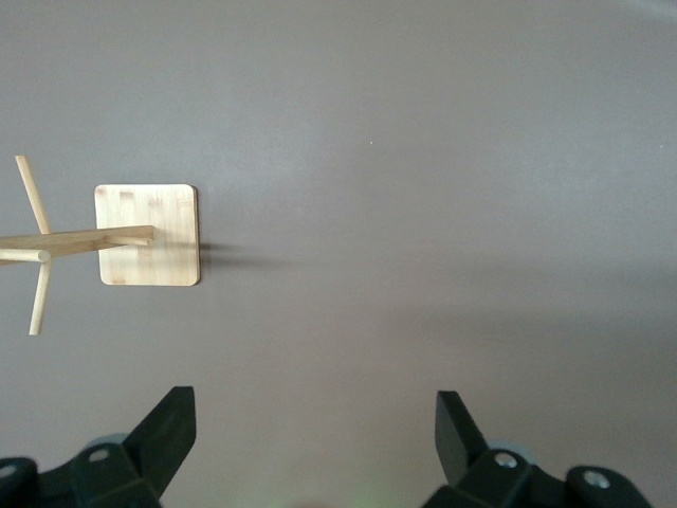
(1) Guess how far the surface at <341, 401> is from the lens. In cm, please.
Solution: Approximately 67.4 centimeters.
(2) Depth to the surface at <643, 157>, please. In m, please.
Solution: Its depth is about 0.605 meters.
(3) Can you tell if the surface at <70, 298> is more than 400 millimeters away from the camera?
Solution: Yep
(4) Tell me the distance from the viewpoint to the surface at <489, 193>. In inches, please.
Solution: Roughly 24.5 inches.
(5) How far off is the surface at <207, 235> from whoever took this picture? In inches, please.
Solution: Roughly 25.5 inches.
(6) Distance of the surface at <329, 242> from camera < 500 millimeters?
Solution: Nope
